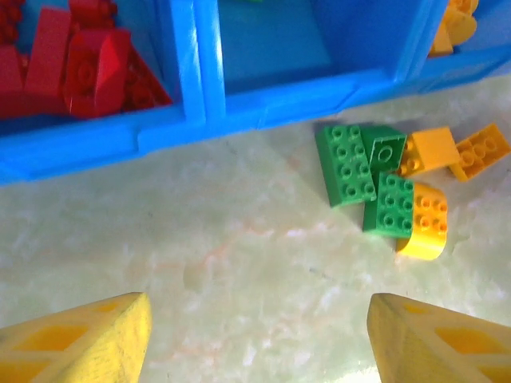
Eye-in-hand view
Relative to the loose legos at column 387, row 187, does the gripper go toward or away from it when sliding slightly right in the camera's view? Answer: Toward
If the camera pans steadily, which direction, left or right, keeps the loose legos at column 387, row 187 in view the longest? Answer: Right
